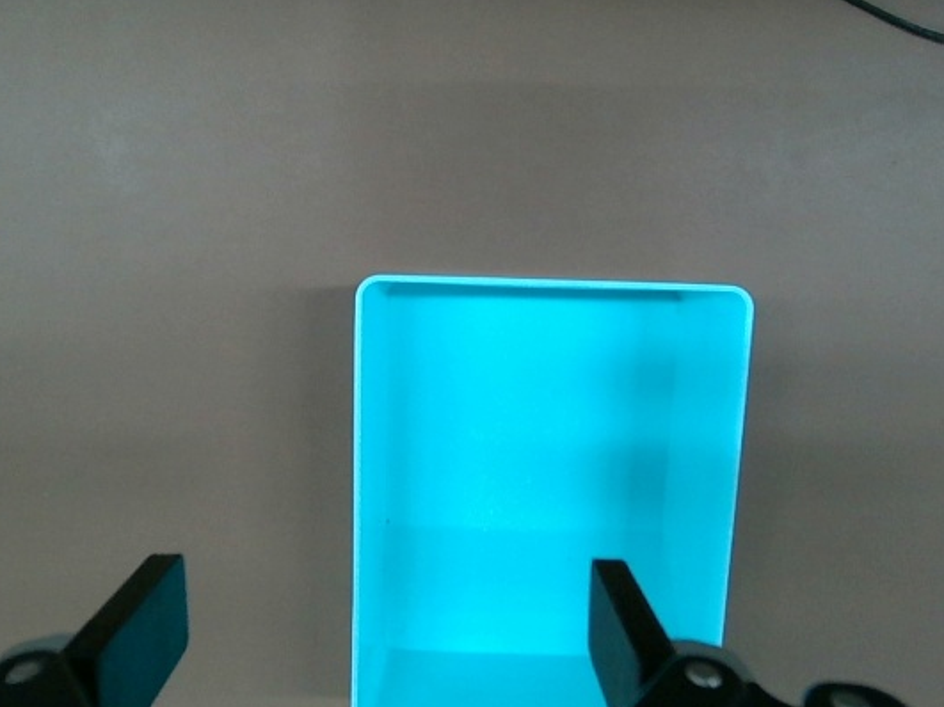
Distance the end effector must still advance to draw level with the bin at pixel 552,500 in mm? 357 millimeters
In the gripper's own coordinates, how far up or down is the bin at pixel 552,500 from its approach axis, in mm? down by 120 millimeters
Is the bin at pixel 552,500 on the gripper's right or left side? right
